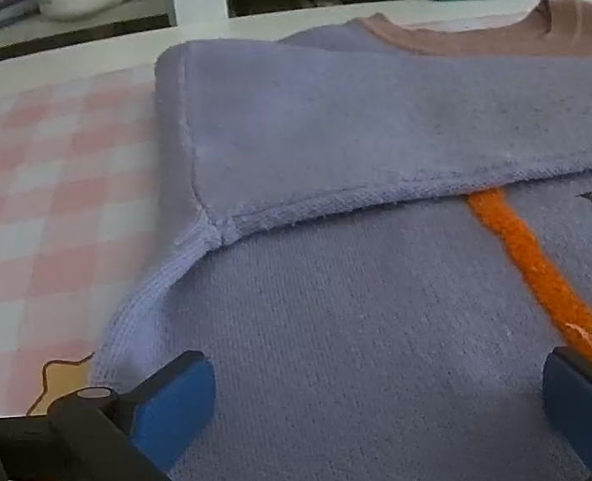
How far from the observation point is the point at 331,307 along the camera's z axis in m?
0.186

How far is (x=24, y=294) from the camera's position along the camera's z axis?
217 millimetres

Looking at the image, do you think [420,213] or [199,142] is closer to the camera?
[420,213]

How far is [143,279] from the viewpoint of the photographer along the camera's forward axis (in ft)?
0.620

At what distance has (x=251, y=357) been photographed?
17.5 centimetres

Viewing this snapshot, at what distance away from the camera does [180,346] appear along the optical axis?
0.182 m

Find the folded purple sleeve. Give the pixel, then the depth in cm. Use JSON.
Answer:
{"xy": [447, 124], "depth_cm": 26.4}

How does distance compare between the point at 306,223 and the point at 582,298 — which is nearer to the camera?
the point at 582,298

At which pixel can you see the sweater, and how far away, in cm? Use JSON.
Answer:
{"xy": [380, 300], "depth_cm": 18.6}

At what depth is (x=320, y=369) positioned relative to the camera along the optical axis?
0.168 meters

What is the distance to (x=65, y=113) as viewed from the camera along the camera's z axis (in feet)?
1.123

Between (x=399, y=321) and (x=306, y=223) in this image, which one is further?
(x=306, y=223)

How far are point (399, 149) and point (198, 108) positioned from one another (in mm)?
94

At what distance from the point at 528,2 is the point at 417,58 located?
0.569 feet

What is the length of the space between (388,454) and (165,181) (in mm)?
146

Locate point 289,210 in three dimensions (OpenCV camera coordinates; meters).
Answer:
(-0.002, -0.010, 0.217)

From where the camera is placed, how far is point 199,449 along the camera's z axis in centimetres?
15.3

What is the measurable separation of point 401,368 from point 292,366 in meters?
0.030

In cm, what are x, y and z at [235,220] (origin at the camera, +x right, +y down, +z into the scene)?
(-2.1, -0.7, 21.6)
